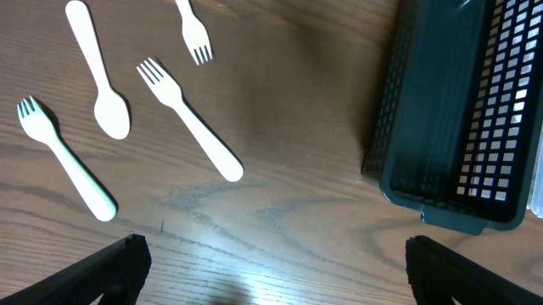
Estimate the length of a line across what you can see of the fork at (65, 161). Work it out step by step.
True span: about 15.6 cm
Edge pixels: (20, 103), (109, 219)
Span in pixels = sqrt((109 - 20)^2 + (219 - 103)^2) = 146 px
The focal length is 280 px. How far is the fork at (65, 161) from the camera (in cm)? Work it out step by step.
Depth = focal length * true span / span in pixels = 280 * 15.6 / 146 = 29.9 cm
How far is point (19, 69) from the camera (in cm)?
29.6
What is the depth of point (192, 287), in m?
0.295
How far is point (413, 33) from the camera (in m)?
0.238
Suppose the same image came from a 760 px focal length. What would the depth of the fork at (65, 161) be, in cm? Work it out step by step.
Depth = focal length * true span / span in pixels = 760 * 15.6 / 146 = 81.2 cm
